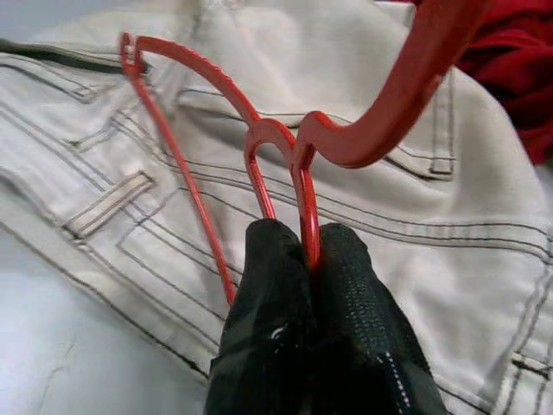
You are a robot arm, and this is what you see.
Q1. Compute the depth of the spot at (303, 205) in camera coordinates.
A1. Somewhere near 87mm.

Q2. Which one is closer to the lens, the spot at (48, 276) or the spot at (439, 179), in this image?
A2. That would be the spot at (48, 276).

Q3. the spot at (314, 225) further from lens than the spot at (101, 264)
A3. no

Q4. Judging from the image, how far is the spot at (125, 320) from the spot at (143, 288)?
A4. approx 12mm

